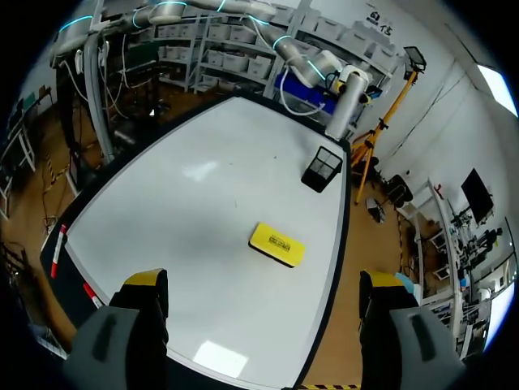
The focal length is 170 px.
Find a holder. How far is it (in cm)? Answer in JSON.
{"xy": [322, 170], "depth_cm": 43.3}
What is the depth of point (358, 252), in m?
1.38
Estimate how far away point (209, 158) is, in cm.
43.9
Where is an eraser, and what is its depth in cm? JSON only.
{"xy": [276, 244], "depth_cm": 32.2}
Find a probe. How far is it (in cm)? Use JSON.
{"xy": [340, 114], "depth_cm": 34.7}
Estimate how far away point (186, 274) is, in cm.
26.4
